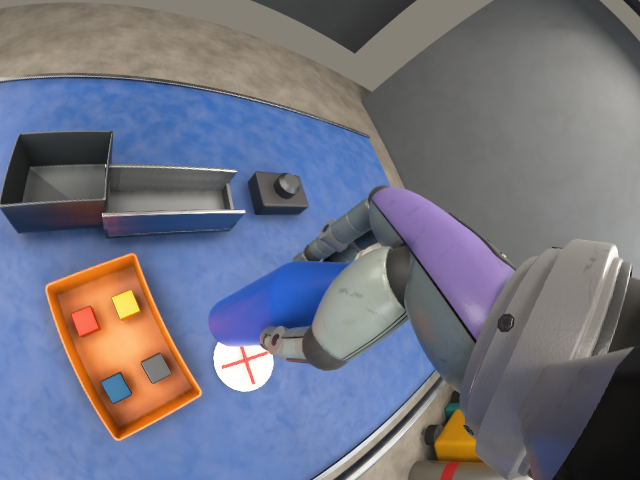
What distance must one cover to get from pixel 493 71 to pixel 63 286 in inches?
138.80

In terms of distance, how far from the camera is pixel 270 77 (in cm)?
222.0

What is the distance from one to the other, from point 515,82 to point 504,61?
30.3cm

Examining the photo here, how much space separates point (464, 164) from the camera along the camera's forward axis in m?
2.489

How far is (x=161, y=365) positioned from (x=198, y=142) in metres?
0.447

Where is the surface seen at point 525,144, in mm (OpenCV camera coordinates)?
(2110, -981, 1943)

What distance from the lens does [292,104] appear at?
88.59 inches

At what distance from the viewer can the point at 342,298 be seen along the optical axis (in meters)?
0.087

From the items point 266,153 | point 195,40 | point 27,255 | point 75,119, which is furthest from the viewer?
point 195,40

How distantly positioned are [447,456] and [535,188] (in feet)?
8.518

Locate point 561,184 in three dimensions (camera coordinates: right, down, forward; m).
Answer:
(2.367, -0.544, 1.711)

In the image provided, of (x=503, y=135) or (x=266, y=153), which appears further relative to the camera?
(x=503, y=135)

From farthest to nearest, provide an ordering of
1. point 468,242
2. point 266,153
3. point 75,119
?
point 266,153 > point 75,119 > point 468,242

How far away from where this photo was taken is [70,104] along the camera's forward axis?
306 mm

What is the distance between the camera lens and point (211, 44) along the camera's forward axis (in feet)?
6.120

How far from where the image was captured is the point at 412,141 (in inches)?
115.49

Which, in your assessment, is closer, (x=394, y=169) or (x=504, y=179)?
(x=504, y=179)

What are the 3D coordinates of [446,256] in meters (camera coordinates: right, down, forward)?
(0.036, 0.005, 0.067)

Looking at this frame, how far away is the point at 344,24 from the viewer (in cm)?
392.3

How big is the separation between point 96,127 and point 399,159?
10.565ft

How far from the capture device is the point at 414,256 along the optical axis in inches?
3.01

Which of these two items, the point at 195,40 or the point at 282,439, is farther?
the point at 195,40

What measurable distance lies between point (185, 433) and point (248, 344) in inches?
10.31
